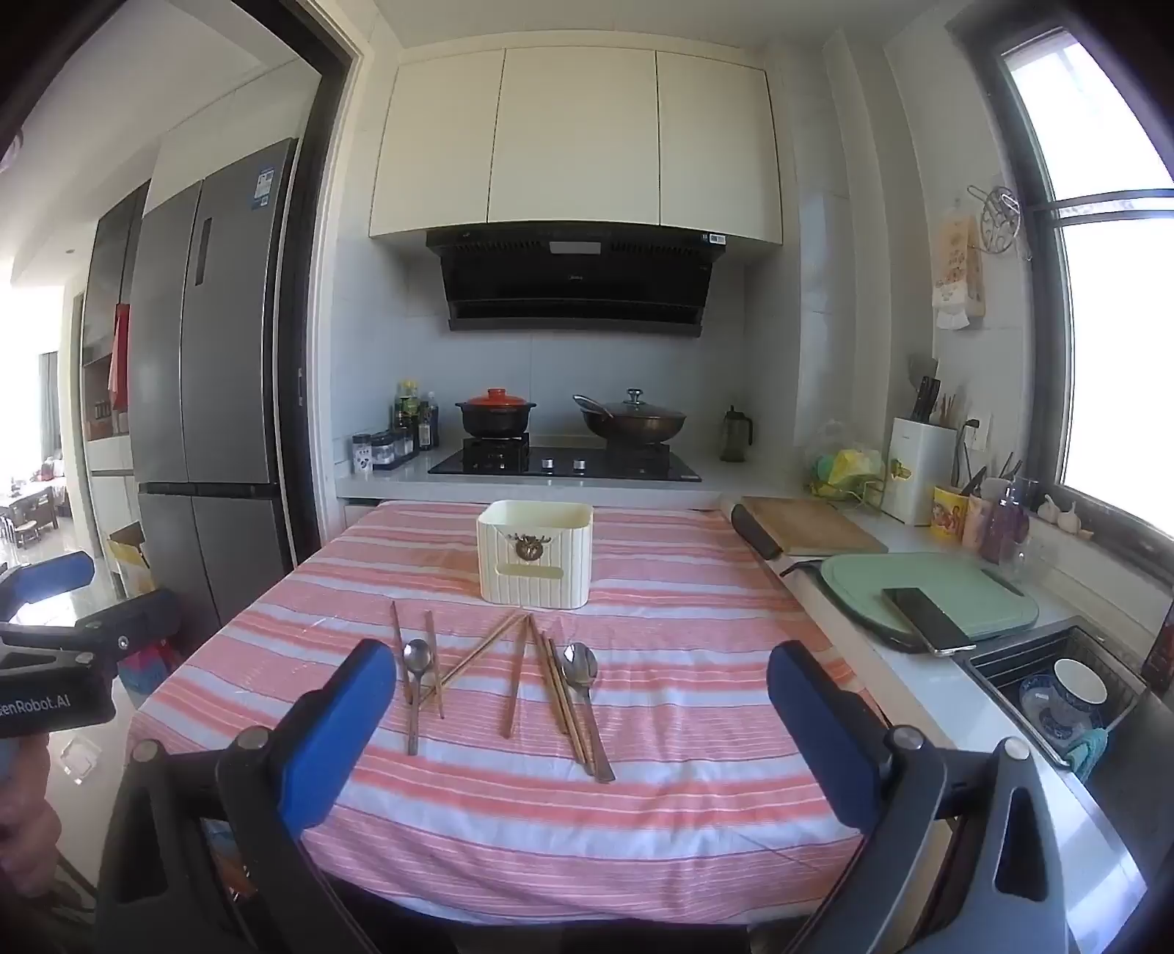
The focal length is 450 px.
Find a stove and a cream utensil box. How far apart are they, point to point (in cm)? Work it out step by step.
Stove: at (503, 455), depth ≈ 134.1 cm
Cream utensil box: at (532, 544), depth ≈ 61.9 cm
Gap in the image plane ≈ 26.4 cm
Depth gap = 134.1 - 61.9 = 72.2 cm
Straight-line distance = √(gap in the image plane² + depth gap²) = √(26.4² + 72.2²) = 76.9 cm
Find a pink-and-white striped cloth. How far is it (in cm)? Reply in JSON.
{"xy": [711, 826], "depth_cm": 28.9}
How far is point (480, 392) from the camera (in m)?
1.604
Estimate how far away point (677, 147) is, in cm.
101.0
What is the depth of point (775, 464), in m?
1.264
